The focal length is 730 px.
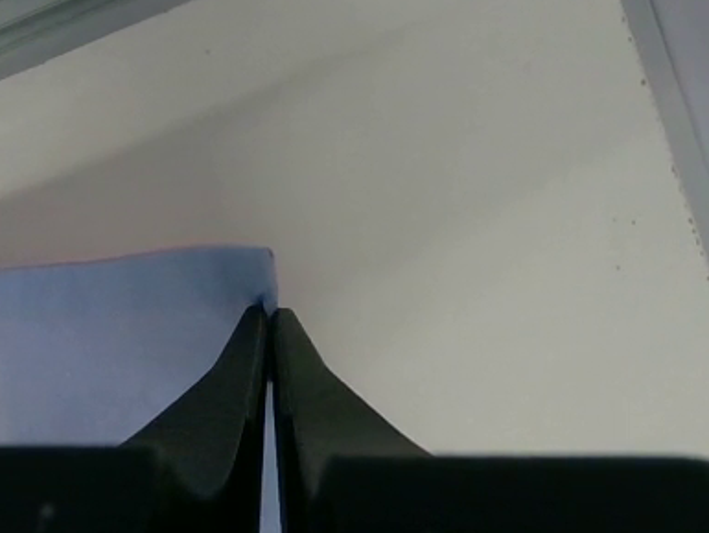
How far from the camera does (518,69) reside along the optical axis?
0.263 m

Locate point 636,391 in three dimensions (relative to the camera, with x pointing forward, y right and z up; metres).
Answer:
(0.294, 0.109, -0.048)

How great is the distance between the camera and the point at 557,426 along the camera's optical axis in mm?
284

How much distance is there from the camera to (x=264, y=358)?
114 millimetres

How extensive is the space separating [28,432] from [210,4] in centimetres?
14.3

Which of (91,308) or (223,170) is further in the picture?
(223,170)

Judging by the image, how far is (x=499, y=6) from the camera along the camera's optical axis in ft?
0.848

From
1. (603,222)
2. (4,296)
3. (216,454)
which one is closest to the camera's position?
(216,454)

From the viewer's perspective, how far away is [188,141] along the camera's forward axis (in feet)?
0.752

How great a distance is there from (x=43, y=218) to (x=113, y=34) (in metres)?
0.062

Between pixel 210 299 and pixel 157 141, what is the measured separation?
2.42 inches

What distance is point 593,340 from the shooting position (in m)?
0.285

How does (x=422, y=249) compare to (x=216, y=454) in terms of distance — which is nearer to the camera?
(x=216, y=454)

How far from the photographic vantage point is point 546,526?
0.034m

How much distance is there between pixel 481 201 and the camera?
26.4 centimetres

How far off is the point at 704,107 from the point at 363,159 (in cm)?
13.9

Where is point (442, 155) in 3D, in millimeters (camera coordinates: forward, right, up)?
(257, 31, 39)

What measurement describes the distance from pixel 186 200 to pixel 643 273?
17.6 cm

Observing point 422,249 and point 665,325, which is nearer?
point 422,249

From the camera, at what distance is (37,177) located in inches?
8.50

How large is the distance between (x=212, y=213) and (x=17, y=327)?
0.230ft

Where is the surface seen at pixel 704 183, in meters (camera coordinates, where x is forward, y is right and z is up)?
(0.300, 0.139, 0.033)

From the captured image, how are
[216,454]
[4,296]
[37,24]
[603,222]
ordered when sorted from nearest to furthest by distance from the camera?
1. [216,454]
2. [4,296]
3. [37,24]
4. [603,222]
